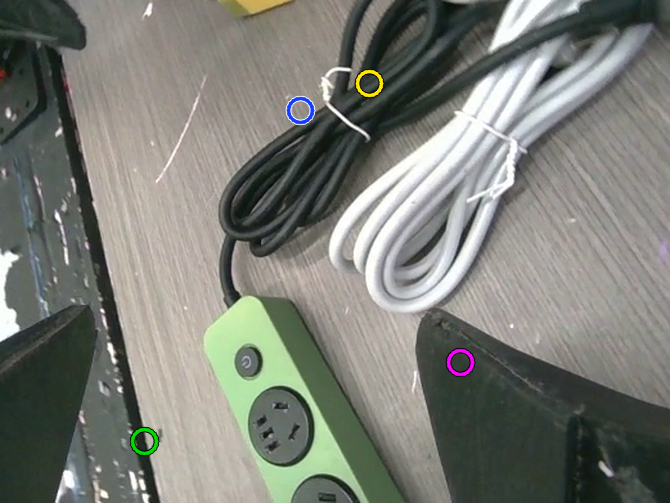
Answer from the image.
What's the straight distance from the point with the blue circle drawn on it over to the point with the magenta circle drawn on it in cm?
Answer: 23.6
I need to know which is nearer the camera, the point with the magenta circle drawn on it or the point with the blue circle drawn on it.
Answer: point with the magenta circle drawn on it
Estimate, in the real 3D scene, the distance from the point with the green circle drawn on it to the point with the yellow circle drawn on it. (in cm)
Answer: 25.6
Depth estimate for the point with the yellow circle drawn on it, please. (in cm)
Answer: 27.2
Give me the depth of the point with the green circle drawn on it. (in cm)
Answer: 34.4
